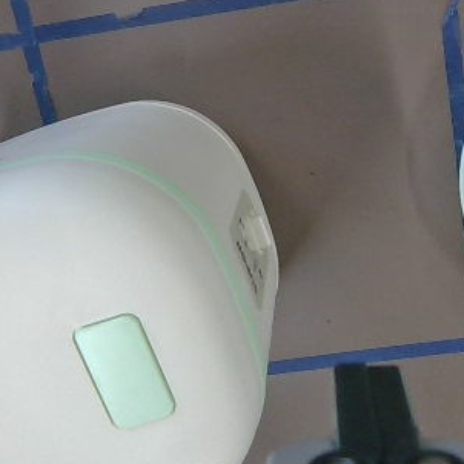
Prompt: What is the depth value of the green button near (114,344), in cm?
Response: 26.0 cm

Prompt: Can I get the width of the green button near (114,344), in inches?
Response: 1.0 in

